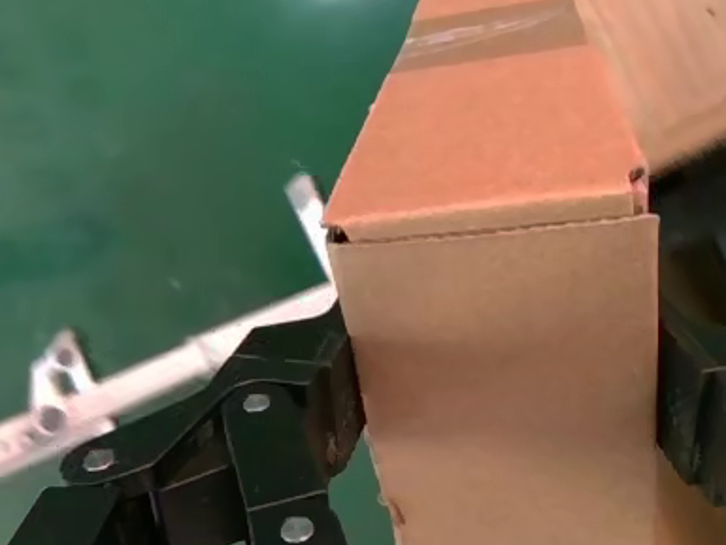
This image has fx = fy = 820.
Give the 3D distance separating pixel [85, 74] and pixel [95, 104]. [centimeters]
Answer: 3.1 cm
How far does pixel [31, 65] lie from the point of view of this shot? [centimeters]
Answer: 91.5 cm
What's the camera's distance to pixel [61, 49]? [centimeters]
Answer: 88.2 cm
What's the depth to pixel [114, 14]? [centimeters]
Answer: 82.6 cm
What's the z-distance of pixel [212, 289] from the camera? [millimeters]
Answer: 891 mm
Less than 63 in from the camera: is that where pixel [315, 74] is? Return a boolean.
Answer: True
